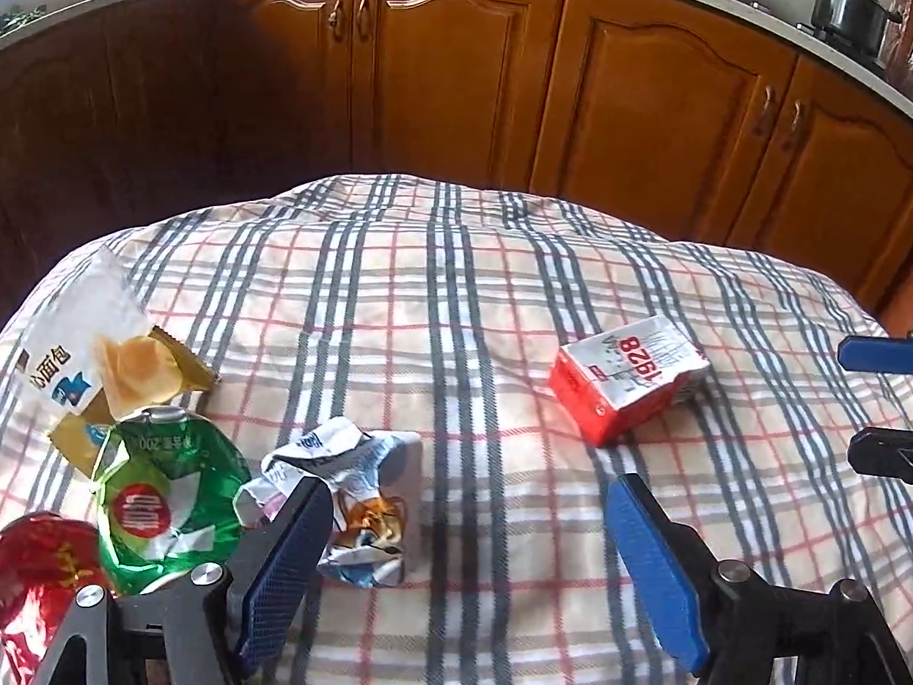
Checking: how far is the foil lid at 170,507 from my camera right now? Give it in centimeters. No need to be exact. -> 15
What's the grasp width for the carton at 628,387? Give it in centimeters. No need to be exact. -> 5
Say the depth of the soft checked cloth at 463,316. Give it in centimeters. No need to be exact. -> 29
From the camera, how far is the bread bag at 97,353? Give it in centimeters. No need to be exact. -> 16
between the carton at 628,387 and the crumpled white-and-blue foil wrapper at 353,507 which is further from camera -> carton
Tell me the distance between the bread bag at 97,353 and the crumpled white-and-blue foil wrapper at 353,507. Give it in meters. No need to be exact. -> 0.15
